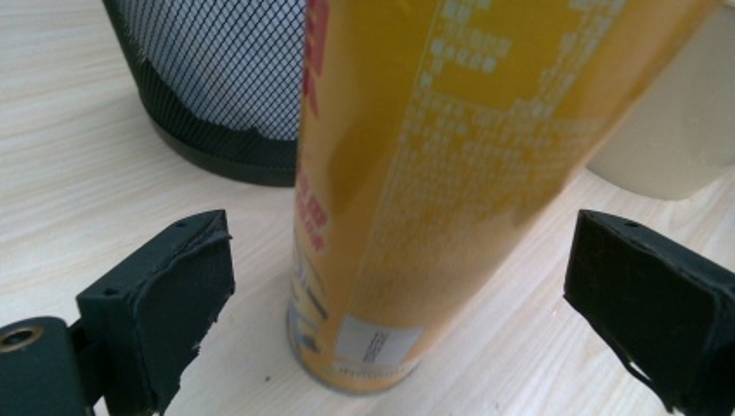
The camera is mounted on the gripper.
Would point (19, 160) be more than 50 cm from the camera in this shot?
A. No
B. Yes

A

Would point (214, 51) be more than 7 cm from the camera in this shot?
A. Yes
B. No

A

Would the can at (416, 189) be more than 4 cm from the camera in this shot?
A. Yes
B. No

A

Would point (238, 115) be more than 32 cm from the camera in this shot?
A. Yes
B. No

B

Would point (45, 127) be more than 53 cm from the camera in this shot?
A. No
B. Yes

A

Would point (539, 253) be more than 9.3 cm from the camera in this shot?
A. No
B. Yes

B

